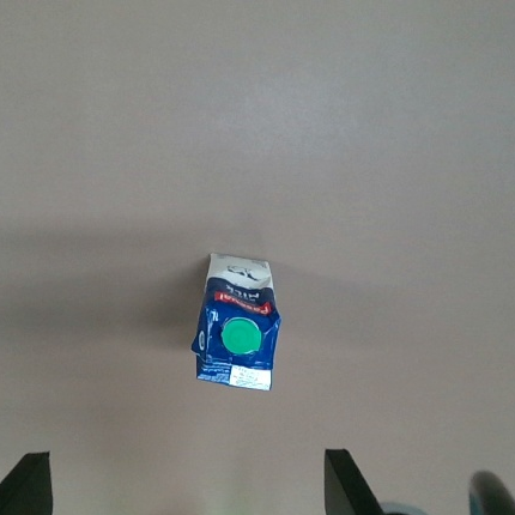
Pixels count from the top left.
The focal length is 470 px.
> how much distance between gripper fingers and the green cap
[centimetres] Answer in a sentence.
The gap between the jaw tips and the green cap is about 24.6cm.
